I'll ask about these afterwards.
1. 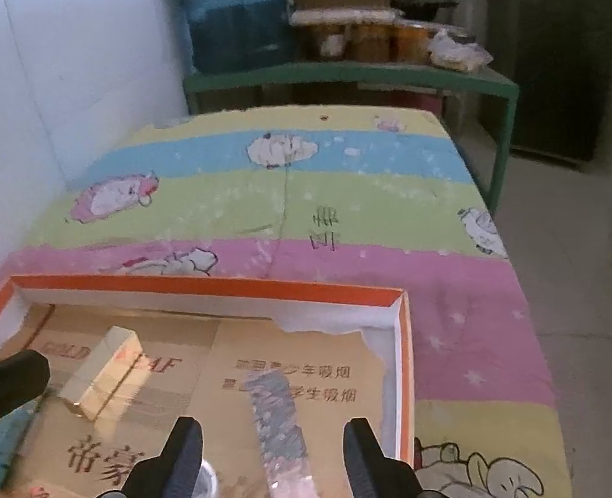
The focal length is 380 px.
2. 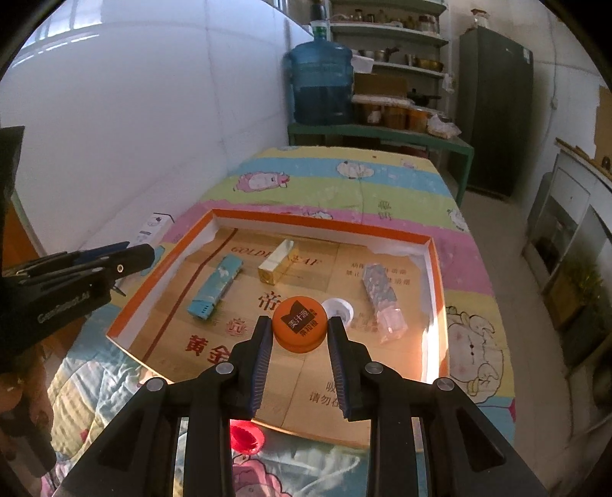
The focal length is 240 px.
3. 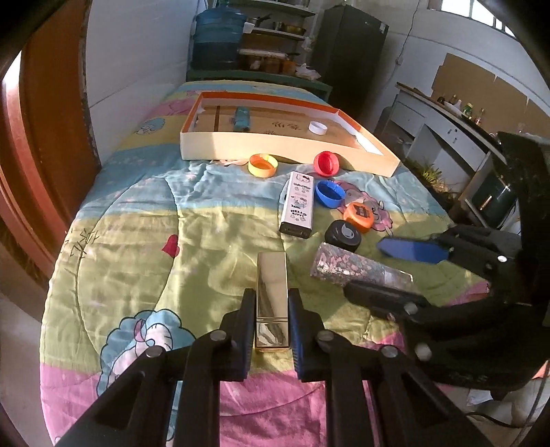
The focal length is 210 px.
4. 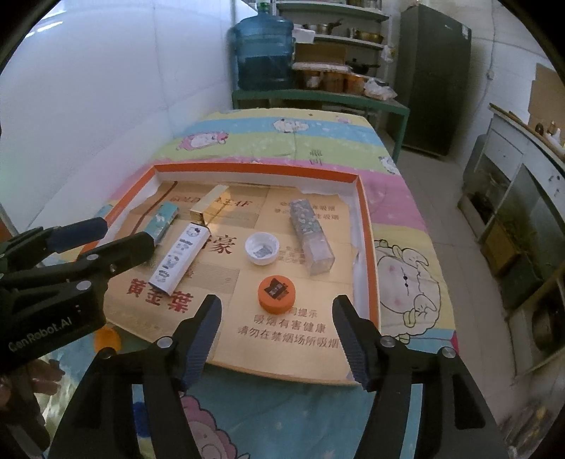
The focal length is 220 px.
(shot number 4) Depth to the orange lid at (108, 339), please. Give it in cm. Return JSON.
{"answer_cm": 14}
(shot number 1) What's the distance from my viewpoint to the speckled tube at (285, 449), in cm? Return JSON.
{"answer_cm": 15}
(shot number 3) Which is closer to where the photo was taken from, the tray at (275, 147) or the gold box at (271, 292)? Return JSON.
{"answer": "gold box"}
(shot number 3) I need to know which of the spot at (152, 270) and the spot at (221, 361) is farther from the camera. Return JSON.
{"answer": "spot at (152, 270)"}
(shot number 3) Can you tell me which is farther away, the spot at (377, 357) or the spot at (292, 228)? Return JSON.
{"answer": "spot at (292, 228)"}
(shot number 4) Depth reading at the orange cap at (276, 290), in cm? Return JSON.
{"answer_cm": 17}
